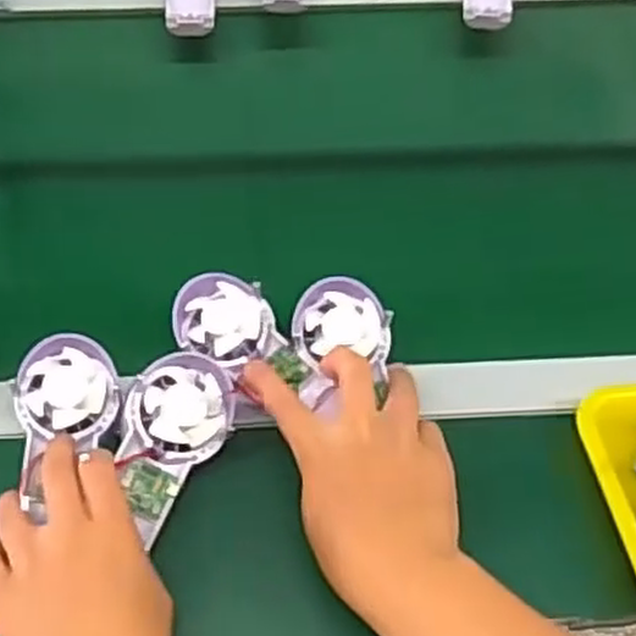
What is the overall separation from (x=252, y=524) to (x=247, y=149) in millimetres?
529

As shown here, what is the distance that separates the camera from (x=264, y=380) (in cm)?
53.7

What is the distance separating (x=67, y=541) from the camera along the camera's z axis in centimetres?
44.9

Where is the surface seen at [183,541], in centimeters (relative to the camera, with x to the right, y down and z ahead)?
(-7.9, 12.9, 50.8)

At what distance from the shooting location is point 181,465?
0.522 meters

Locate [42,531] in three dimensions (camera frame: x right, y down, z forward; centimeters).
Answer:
(-14.9, 11.4, 46.2)

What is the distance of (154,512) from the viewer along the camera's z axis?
501mm

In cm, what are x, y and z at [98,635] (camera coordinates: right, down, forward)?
(-10.8, 15.3, 42.1)

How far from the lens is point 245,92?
2.909ft

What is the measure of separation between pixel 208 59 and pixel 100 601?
571mm

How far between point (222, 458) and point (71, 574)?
12.1 cm

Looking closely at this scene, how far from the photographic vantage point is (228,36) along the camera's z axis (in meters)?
0.821

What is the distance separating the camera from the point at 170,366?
53.1 centimetres

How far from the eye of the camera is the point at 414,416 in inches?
20.74

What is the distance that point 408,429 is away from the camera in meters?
0.517
